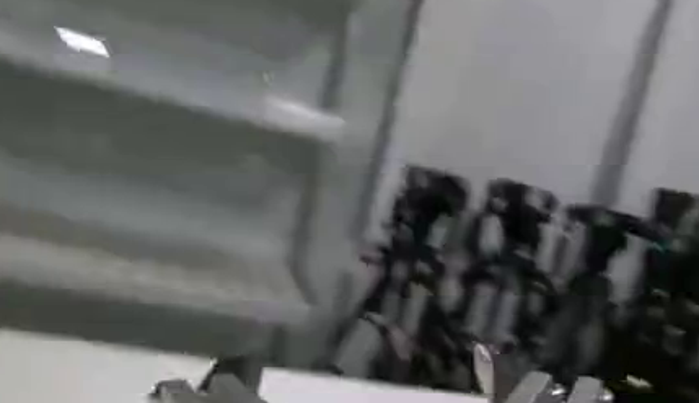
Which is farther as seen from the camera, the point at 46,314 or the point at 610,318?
the point at 610,318

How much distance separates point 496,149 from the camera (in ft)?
5.83

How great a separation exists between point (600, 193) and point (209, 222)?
4.459 feet

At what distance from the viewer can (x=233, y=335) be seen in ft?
4.38

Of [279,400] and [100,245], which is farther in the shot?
[100,245]

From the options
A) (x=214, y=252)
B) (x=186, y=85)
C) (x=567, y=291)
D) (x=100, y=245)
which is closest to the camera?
(x=186, y=85)

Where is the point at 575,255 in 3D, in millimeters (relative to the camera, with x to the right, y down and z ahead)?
(637, 152, 1512)

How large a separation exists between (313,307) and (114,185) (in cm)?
58.3

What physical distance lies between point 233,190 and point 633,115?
4.646 feet

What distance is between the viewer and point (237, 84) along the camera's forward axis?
4.421ft

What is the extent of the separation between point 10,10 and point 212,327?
0.85 m

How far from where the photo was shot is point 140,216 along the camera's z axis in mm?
1289

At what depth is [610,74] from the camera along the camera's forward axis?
1.85 metres

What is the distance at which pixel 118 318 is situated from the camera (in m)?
1.26

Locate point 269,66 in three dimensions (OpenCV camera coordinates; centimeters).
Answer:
(-20.1, -33.8, 136.8)

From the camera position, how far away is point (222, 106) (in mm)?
977

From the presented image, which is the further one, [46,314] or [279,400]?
[46,314]

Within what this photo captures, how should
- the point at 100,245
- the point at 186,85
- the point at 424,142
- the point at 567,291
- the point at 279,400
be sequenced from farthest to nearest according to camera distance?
the point at 424,142 → the point at 567,291 → the point at 100,245 → the point at 186,85 → the point at 279,400

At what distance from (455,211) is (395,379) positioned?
0.39m

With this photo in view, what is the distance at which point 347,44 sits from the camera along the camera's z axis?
4.442 feet

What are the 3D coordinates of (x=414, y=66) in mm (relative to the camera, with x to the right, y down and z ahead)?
(196, -407, 1652)

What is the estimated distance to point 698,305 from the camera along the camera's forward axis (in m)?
1.39

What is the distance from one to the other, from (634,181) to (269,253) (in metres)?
1.35
